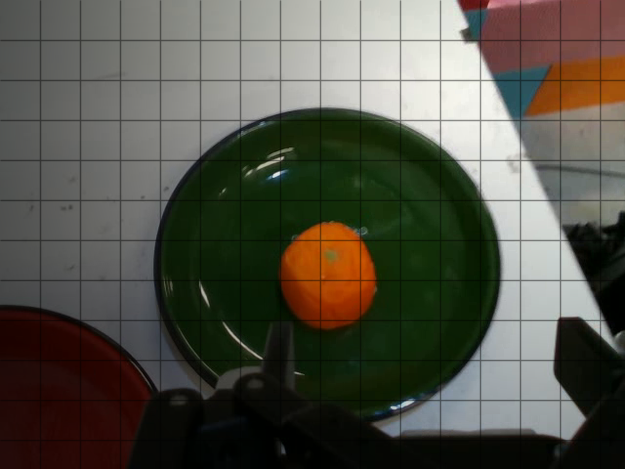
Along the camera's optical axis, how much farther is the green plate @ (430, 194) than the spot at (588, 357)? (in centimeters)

27.5

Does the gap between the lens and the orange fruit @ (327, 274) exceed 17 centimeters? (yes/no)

yes

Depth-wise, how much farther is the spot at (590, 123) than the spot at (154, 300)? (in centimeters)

83.0

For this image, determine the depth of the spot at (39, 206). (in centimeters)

44.3

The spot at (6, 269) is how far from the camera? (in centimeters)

42.0

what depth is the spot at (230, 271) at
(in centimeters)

41.1

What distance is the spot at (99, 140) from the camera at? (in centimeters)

46.9

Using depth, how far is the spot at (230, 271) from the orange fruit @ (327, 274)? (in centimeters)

8.3

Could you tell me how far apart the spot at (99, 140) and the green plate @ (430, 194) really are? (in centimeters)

26.0

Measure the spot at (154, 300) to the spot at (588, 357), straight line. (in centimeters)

31.2

